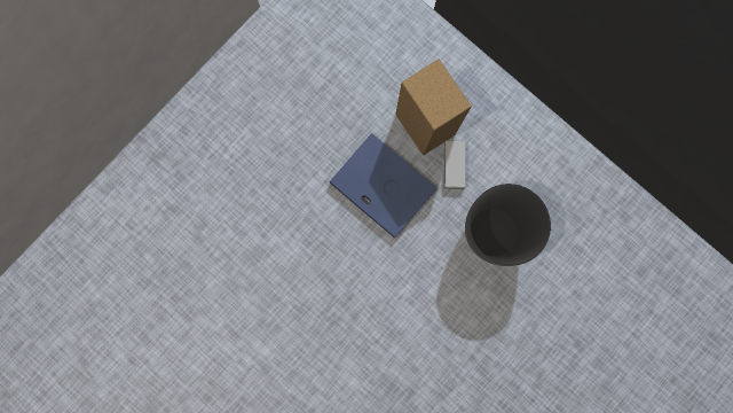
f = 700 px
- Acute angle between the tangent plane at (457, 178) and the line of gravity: 90 deg
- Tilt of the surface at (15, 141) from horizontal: 90 deg
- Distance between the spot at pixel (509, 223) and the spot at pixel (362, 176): 17.2 cm
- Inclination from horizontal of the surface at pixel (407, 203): 0 deg
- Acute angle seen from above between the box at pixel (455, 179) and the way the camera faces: 2 deg
